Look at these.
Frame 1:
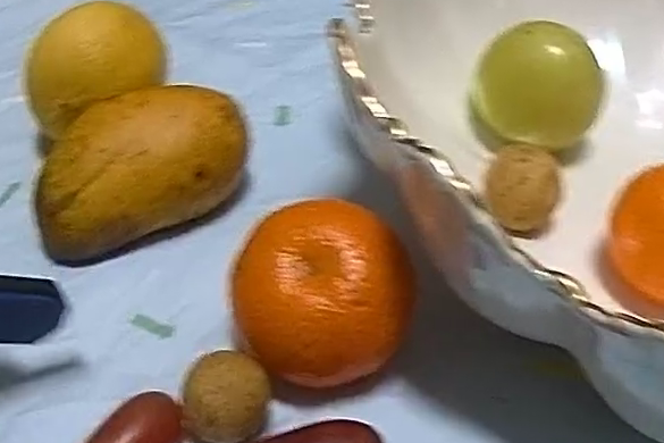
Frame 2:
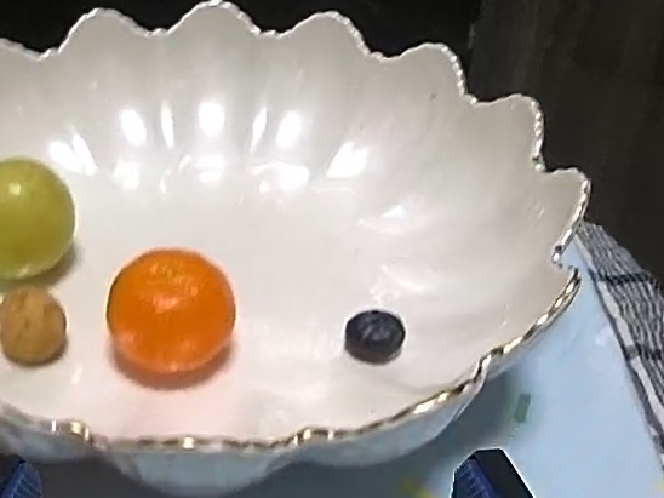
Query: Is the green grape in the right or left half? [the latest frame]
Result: left
